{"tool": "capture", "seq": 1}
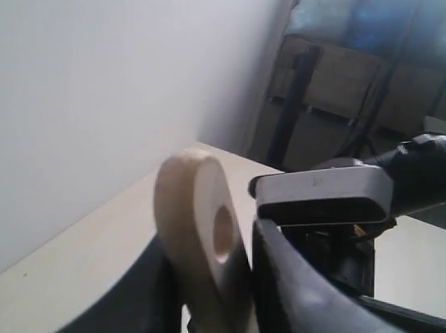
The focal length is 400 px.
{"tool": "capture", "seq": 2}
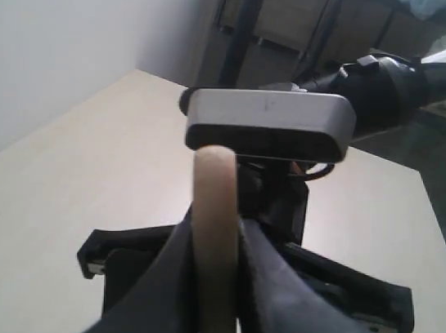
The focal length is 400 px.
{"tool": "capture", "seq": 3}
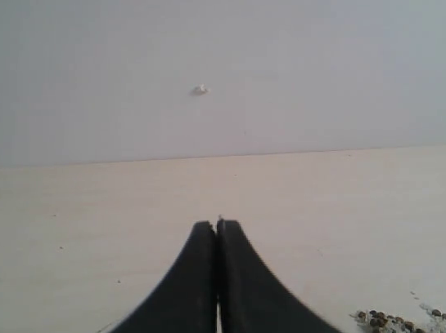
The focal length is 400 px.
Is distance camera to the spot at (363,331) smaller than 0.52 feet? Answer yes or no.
No.
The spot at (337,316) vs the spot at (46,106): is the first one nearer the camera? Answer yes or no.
Yes.
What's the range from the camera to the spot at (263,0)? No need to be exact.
2 feet.
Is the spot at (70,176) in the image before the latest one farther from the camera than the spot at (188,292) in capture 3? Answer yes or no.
Yes.
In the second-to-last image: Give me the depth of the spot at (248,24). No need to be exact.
6 feet.
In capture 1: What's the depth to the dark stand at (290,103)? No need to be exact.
7 feet.
